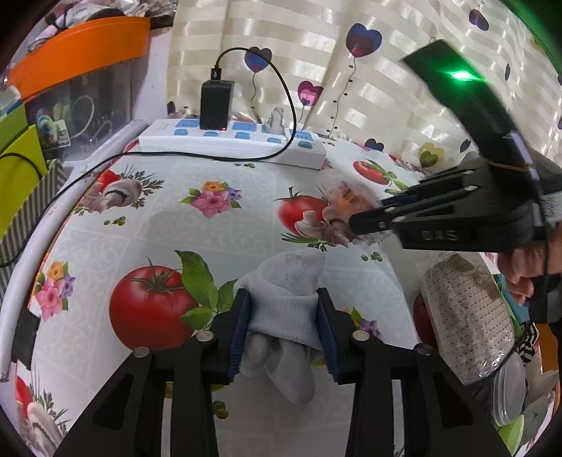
In this image, the depth of pixel (216, 213) is roughly 17.4 centimetres.
Of pixel (151, 182) and pixel (212, 345), the one with the larger depth is pixel (151, 182).
Looking through the camera, pixel (269, 132) is about 25.2 centimetres away.
Along the optical axis, pixel (124, 206) lies beyond pixel (224, 314) by 6.7 centimetres.
Measured from the camera, pixel (332, 264) is 16.5 centimetres away.
The distance of pixel (216, 213) from pixel (332, 264) is about 10.3 centimetres.
The distance of pixel (124, 206) from pixel (212, 345) is about 15.9 centimetres.
